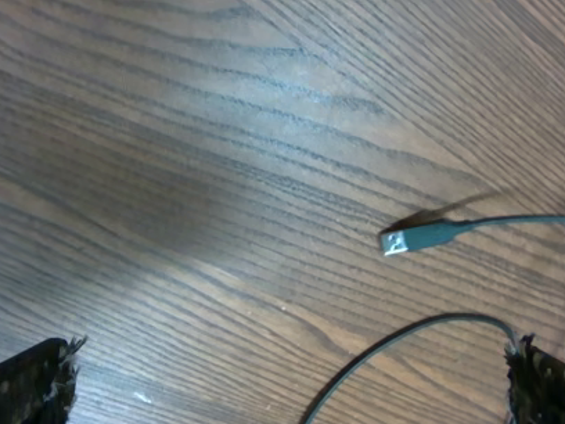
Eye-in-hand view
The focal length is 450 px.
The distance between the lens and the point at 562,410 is 7.6 centimetres.
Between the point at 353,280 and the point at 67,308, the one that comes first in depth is the point at 67,308.
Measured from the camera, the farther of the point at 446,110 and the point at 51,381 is the point at 446,110.
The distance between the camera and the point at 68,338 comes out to 22.9 centimetres.
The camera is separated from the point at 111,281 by 22.7 centimetres.
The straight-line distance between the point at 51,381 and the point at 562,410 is 9.4 centimetres.
